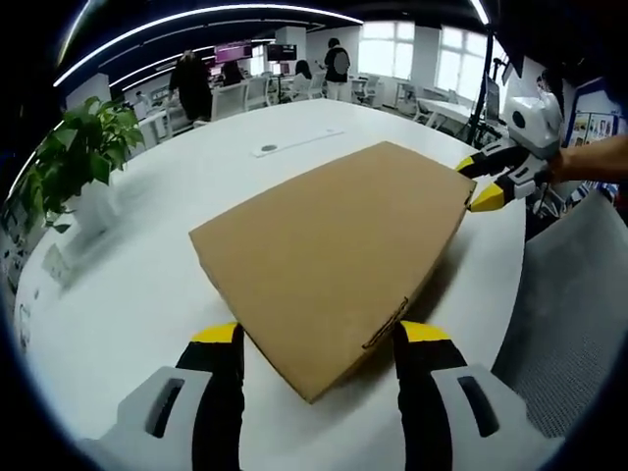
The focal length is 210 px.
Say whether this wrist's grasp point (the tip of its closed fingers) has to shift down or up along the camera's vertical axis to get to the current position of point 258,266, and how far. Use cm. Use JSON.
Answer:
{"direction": "up", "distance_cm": 3.0}

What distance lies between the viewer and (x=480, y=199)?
0.185 m

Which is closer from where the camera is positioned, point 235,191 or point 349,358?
point 349,358

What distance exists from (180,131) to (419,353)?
317.1cm

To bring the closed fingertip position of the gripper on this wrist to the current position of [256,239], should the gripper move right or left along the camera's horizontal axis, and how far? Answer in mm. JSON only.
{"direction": "left", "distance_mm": 42}

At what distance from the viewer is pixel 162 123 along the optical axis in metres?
2.033

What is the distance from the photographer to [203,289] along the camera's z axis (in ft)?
0.693

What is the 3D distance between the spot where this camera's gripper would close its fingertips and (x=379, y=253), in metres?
0.055

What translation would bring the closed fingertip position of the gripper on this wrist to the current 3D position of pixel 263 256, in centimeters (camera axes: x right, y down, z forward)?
(-3.4, -3.6, 0.3)

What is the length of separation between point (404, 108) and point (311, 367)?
5285 mm

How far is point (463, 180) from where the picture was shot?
214 mm

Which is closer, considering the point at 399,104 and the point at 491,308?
the point at 491,308

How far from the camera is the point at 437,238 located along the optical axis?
13.9 cm

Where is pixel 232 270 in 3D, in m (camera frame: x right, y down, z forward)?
(-0.056, 0.023, 0.120)

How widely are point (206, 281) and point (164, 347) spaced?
10.2 centimetres

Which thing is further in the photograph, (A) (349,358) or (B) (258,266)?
(B) (258,266)

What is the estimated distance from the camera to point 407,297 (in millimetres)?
108

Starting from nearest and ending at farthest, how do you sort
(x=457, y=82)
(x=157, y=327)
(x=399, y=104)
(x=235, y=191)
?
(x=157, y=327) < (x=235, y=191) < (x=457, y=82) < (x=399, y=104)

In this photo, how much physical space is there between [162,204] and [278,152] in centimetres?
29.5

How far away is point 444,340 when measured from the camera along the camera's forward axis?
0.080 metres

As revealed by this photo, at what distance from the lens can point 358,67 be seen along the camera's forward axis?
4193 millimetres

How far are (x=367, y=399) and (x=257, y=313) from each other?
13.2cm

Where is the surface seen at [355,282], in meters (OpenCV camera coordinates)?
(0.020, 0.028, 0.115)

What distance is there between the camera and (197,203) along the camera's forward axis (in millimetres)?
329

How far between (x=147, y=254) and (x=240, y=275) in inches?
10.19

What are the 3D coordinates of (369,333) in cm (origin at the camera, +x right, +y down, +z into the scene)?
(2.4, 5.0, 9.4)

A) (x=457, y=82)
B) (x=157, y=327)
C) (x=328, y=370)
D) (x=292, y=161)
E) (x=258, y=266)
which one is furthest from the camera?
(x=457, y=82)
